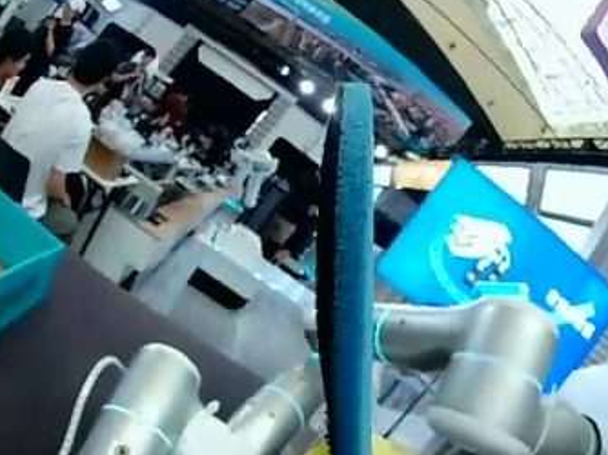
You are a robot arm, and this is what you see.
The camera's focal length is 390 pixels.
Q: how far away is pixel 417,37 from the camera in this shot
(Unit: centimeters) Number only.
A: 535.1
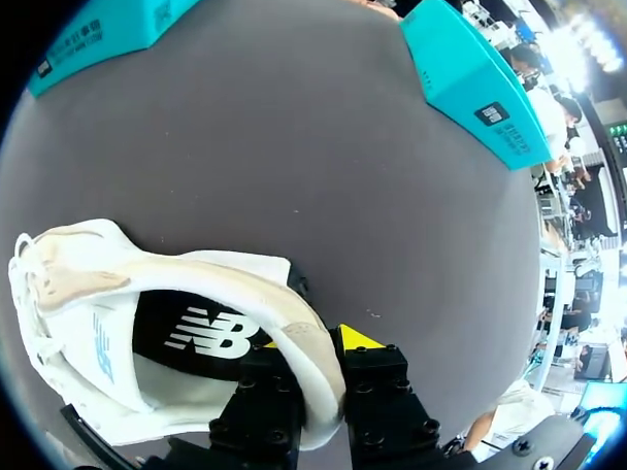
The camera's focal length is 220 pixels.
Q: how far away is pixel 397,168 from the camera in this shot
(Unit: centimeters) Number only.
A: 22.1
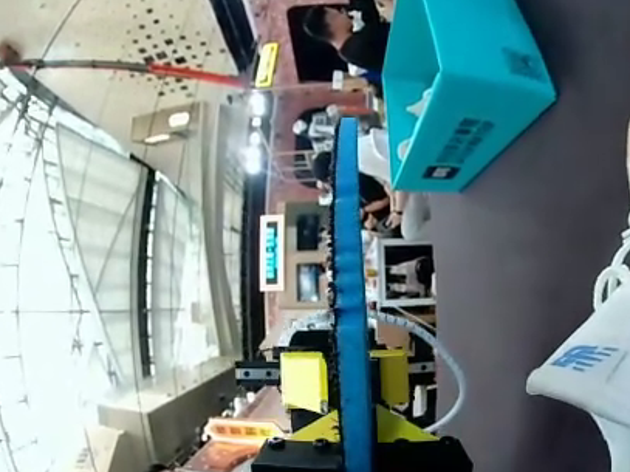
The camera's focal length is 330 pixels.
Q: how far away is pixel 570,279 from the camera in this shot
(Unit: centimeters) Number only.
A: 26.2
